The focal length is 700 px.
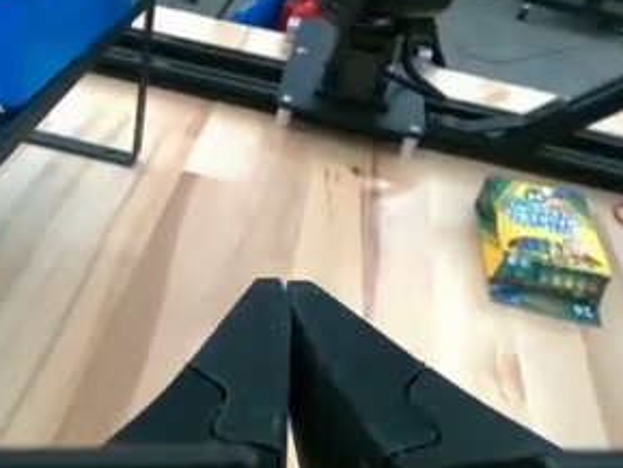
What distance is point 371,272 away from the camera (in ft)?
1.508

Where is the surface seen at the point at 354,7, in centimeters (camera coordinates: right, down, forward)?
(3.2, -17.3, 53.3)

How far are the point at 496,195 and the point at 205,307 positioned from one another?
24.2 cm

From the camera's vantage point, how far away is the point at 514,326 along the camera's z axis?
44.8 cm

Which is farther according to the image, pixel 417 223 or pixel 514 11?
pixel 514 11

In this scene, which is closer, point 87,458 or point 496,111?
point 87,458

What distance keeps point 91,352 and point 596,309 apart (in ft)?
1.048

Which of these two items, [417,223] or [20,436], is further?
[417,223]

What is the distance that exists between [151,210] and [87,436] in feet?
0.591

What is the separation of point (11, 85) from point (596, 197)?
0.487 metres

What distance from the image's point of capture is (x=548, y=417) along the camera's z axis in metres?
0.396

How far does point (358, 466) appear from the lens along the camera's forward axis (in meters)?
0.068

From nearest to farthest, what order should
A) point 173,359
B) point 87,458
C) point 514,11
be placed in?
point 87,458, point 173,359, point 514,11

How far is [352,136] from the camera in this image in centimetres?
59.6

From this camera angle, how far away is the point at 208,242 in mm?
446

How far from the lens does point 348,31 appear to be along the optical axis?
1.824 ft

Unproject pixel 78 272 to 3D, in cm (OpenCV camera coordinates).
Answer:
(-13.7, 2.3, 39.9)

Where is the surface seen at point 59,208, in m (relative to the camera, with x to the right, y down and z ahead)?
(-0.166, -0.017, 0.441)

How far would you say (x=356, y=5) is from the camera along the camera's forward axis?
0.530 metres

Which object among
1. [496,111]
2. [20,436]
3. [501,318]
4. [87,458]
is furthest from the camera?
[496,111]

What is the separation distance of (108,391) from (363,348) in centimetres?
28.7

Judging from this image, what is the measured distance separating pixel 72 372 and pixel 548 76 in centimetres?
296.3

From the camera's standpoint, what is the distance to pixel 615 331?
46.7 centimetres
